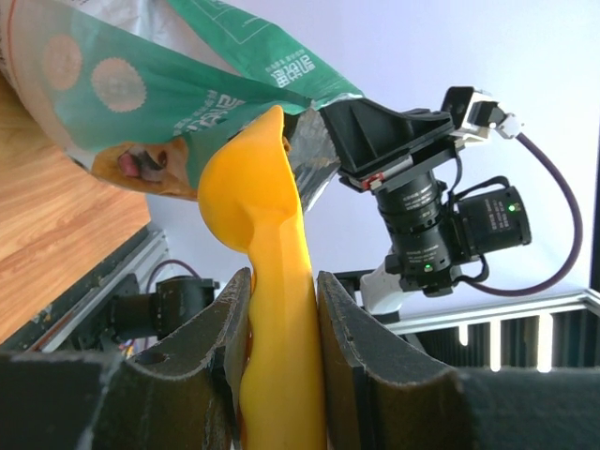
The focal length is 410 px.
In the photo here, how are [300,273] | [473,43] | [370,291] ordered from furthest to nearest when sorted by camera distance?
[473,43]
[370,291]
[300,273]

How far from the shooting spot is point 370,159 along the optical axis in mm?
351

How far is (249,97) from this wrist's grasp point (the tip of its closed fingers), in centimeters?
20.8

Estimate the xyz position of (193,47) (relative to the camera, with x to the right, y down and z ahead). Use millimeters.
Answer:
(-83, -139, 314)

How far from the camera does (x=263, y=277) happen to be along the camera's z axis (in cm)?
13.6

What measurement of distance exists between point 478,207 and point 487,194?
16 millimetres

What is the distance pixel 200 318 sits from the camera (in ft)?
0.312

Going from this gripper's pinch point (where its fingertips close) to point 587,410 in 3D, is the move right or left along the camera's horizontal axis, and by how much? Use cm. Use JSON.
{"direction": "right", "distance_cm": 2.8}

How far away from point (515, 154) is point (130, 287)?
78.4 cm

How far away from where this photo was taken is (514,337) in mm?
2500

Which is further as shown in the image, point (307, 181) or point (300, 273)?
point (307, 181)

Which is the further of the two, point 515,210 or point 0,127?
point 0,127

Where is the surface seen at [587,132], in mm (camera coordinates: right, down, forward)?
(579, -186, 825)

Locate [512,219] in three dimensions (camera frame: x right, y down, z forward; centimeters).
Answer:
(19.1, -0.5, 36.8)

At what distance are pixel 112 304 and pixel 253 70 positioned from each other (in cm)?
40.6

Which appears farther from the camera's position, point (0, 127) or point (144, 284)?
point (144, 284)

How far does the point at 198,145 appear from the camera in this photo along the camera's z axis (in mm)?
339

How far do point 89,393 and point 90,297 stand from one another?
571mm

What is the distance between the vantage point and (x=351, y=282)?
676 millimetres

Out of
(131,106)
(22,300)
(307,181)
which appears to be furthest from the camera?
(22,300)

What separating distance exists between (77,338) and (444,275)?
0.426 meters

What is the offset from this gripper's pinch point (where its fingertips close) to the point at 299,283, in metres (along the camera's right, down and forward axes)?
(0.005, 0.001, -0.015)

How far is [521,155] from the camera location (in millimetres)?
848

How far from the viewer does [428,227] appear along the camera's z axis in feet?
1.244

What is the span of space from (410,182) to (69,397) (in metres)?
0.350

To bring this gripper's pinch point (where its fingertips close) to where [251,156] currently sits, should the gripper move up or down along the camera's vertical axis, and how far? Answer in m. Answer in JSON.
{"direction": "up", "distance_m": 0.050}

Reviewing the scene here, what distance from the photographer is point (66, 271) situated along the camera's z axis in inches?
18.81
